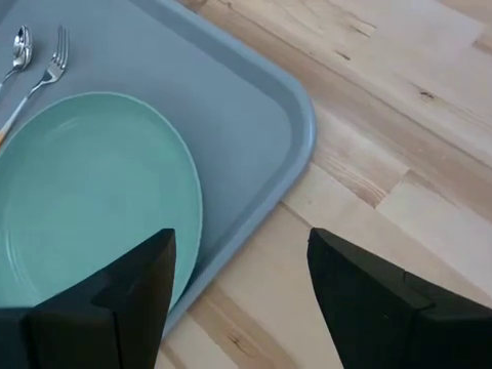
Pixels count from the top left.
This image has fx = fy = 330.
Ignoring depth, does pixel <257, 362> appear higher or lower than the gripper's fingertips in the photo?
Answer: lower
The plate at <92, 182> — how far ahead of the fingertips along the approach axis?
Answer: 23.3 centimeters
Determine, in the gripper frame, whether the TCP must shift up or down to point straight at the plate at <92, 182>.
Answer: down
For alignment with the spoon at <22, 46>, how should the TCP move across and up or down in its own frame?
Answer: 24.0 centimeters to the left and 7.5 centimeters up
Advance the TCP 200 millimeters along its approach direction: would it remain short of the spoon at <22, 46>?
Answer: yes
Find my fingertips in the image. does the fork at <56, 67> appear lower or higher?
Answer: higher
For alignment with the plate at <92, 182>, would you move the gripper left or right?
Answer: left
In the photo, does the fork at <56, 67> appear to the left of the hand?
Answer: yes
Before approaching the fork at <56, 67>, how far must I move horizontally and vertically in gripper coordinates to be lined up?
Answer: 19.4 centimeters to the left and 5.1 centimeters up
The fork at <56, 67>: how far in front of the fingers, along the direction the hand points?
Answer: 31.8 centimeters
